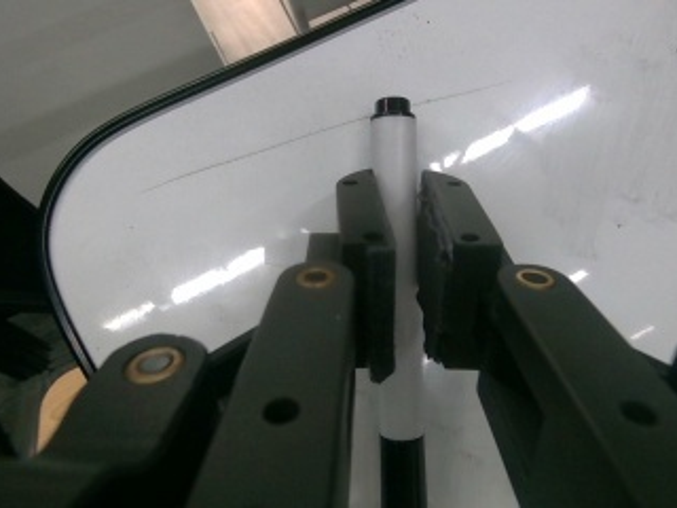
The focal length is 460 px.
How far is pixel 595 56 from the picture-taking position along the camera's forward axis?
0.112 metres

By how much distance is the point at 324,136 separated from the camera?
11.0cm

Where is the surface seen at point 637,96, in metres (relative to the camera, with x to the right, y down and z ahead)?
(0.077, -0.040, 0.112)

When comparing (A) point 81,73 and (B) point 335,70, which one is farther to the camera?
(A) point 81,73

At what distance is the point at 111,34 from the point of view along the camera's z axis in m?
1.117

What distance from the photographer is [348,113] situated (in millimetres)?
110

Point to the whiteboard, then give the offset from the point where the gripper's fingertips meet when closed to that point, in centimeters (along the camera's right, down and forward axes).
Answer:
(661,159), offset (7.1, -2.0, 0.5)

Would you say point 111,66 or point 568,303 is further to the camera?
point 111,66

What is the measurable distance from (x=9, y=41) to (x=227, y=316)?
126.9 centimetres

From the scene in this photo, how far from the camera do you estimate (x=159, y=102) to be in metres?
0.108

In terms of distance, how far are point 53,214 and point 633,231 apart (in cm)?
13.9

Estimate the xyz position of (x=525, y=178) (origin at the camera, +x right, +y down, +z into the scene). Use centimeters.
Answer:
(4.7, -1.9, 11.1)

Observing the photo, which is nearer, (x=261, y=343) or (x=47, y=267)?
(x=261, y=343)

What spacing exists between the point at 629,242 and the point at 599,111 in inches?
1.35

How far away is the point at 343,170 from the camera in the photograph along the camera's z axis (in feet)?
0.354

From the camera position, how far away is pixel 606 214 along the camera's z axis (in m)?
0.112

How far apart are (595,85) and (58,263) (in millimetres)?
136

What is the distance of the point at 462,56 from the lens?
11.1cm

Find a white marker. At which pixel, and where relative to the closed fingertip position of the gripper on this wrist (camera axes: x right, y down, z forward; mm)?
(396,168), offset (1, -14, -6)
